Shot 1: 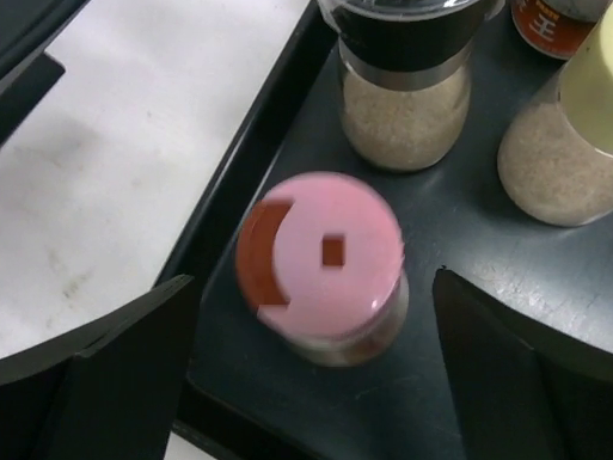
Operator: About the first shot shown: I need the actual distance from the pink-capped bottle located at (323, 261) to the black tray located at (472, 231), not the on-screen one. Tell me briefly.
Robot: roughly 12.6 centimeters
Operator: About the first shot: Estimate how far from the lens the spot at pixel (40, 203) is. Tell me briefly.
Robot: It's 27.7 centimeters away.
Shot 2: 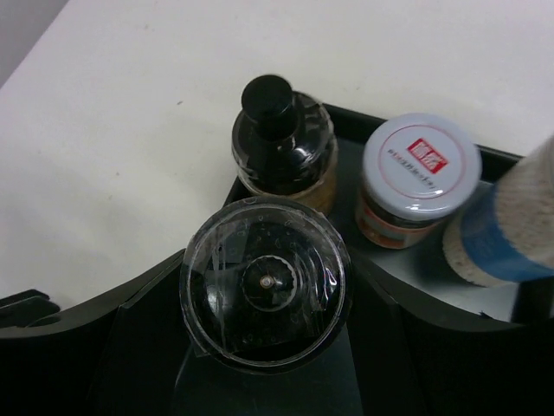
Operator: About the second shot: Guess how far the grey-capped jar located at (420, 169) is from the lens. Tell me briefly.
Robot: Roughly 18.2 centimeters from the viewpoint.
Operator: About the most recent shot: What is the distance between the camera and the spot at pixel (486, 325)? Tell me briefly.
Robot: The camera is 6.3 centimeters from the spot at pixel (486, 325).
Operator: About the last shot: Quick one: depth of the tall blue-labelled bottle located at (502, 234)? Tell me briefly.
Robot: The camera is 17.3 centimeters from the tall blue-labelled bottle located at (502, 234).
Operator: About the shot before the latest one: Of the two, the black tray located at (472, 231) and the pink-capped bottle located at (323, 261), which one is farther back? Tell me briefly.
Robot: Looks like the black tray.
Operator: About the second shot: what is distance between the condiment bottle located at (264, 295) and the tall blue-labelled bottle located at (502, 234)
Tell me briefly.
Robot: I get 13.2 centimeters.
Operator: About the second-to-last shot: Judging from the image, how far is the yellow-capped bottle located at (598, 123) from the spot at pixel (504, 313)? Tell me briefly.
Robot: Around 8.3 centimeters.
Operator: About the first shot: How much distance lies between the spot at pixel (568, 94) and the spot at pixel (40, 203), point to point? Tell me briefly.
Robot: Somewhere around 27.4 centimeters.
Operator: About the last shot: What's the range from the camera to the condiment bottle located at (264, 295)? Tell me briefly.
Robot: It's roughly 11.9 centimeters from the lens.
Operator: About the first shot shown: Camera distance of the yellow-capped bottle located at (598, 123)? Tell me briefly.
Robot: That's 14.3 centimeters.
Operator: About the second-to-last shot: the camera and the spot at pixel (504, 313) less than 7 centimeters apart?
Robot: no
